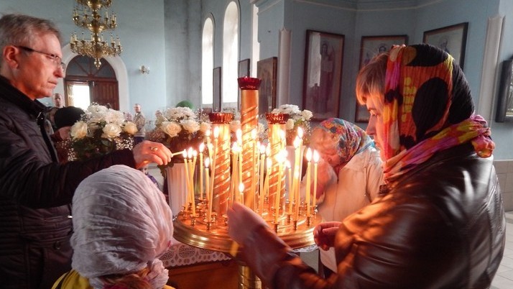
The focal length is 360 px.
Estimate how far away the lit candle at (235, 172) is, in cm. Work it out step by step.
Edges: (235, 142), (234, 202)
Physical span: about 23.3 cm
Apparent span = sqrt((235 - 234)^2 + (202 - 142)^2) = 60 px
Depth = focal length * physical span / apparent span = 360 * 23.3 / 60 = 139.8 cm
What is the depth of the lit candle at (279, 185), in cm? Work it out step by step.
Edges: (281, 152), (277, 225)
Physical span: about 28.4 cm
Apparent span = sqrt((281 - 277)^2 + (225 - 152)^2) = 73 px
Depth = focal length * physical span / apparent span = 360 * 28.4 / 73 = 140.1 cm
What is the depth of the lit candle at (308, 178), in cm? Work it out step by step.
Edges: (309, 148), (307, 216)
Physical span: about 26.9 cm
Apparent span = sqrt((309 - 307)^2 + (216 - 148)^2) = 68 px
Depth = focal length * physical span / apparent span = 360 * 26.9 / 68 = 142.4 cm
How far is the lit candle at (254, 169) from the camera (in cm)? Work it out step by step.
Edges: (254, 128), (252, 208)
Physical span: about 30.2 cm
Apparent span = sqrt((254 - 252)^2 + (208 - 128)^2) = 80 px
Depth = focal length * physical span / apparent span = 360 * 30.2 / 80 = 135.9 cm
